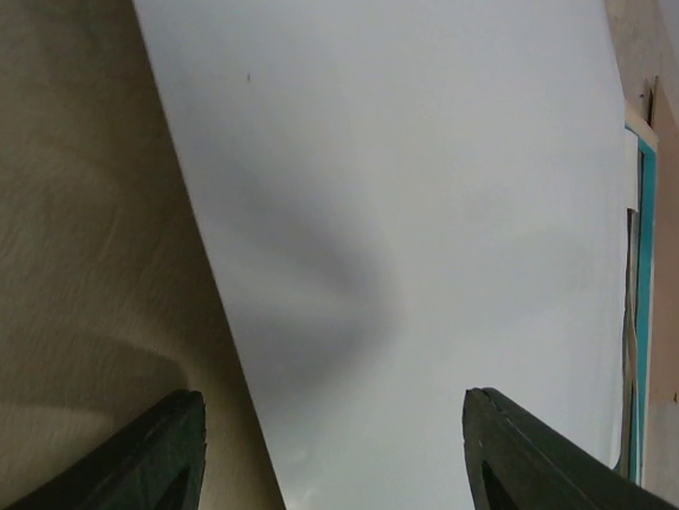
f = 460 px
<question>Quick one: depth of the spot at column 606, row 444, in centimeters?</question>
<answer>Roughly 34.9 centimeters from the viewpoint.</answer>
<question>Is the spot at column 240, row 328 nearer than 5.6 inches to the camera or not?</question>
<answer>Yes.</answer>
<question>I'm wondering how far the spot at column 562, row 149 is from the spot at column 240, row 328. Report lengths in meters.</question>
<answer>approx 0.224 meters</answer>
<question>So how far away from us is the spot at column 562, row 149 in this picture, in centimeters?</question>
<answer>Roughly 25.8 centimeters from the viewpoint.</answer>
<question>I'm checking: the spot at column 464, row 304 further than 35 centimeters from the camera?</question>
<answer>No.</answer>
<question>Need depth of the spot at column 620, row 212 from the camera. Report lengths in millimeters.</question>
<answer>Roughly 353 millimeters.</answer>
